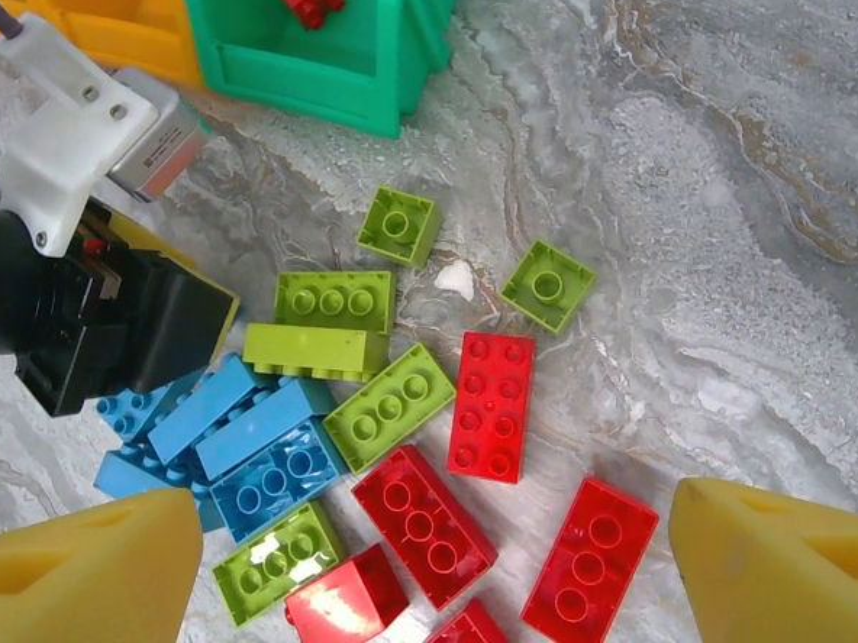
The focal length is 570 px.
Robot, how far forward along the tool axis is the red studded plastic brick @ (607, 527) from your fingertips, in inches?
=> 3.8 in or so.
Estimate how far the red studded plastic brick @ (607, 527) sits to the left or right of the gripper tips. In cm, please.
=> From here, 7.2 cm to the right.
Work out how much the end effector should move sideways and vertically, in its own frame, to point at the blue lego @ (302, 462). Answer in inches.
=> In the gripper's own frame, pointing the fingers straight at the blue lego @ (302, 462) calls for a shift of 2.4 in to the left and 4.6 in down.
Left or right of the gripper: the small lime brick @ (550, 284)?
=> Hmm, right.
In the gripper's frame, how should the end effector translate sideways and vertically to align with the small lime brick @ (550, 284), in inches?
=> It's 2.1 in to the right and 1.3 in down.
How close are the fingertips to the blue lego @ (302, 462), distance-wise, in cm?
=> Roughly 19.5 cm.
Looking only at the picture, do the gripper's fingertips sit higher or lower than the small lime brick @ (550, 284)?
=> The gripper's fingertips are lower in the picture.
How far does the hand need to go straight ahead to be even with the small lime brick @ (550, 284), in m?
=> 0.164 m ahead.
